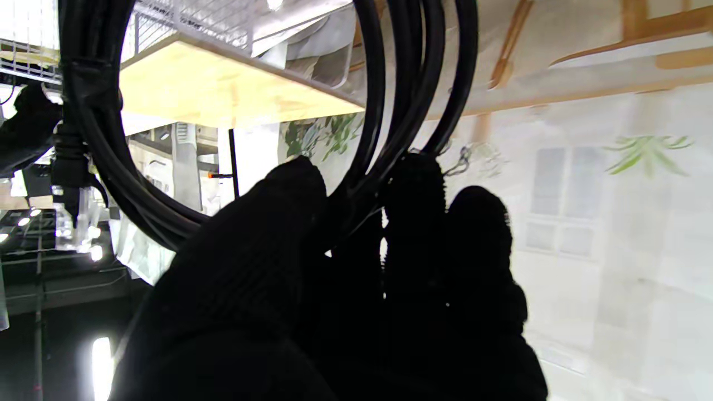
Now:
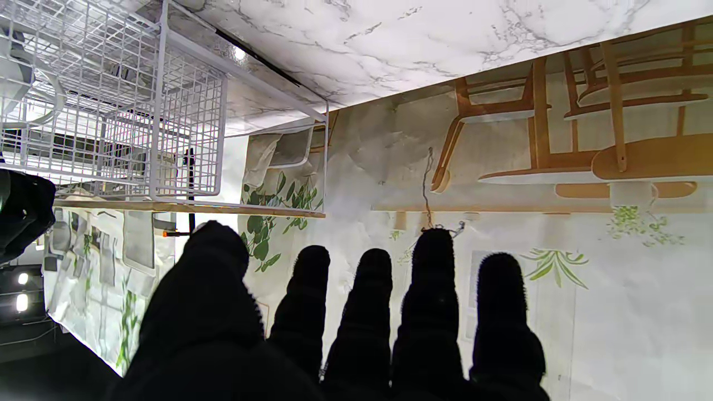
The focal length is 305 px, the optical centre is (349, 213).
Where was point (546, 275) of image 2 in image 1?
[633, 166]
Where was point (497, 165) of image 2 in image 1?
[575, 45]
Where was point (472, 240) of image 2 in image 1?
[539, 137]
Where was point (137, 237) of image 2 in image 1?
[185, 182]
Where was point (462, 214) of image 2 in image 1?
[527, 109]
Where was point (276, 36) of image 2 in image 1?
out of view
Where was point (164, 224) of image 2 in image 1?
[208, 166]
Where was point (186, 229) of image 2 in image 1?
[229, 171]
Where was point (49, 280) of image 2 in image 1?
[115, 228]
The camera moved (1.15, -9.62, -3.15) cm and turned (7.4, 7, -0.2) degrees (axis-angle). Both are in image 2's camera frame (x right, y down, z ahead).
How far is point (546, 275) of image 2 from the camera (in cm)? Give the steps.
Same point in image 1: (633, 166)
Lens distortion: small
Corrected for the turn = (633, 166) rotated by (-7.4, -7, 0.2) degrees = (568, 209)
Disparity in y = 209 - 275 = -66 px
Pixels from centre = 209 - 213 = -4 px
Depth = (focal length × move down - pixels from centre × move ahead) / disparity = (305 × (-9.62) - (-4) × (-3.15)) / (-66) = (-2934.1 - 12.6) / (-66) = -2946.7 / (-66) = 44.6 cm
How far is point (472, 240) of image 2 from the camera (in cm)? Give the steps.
Same point in image 1: (539, 137)
Lens distortion: small
Corrected for the turn = (539, 137) rotated by (-7.4, -7, 0.2) degrees = (487, 182)
Disparity in y = 182 - 240 = -58 px
Pixels from centre = 182 - 213 = -31 px
Depth = (focal length × move down - pixels from centre × move ahead) / disparity = (305 × (-9.62) - (-31) × (-3.15)) / (-58) = (-2934.1 - 97.65) / (-58) = -3031.75 / (-58) = 52.3 cm
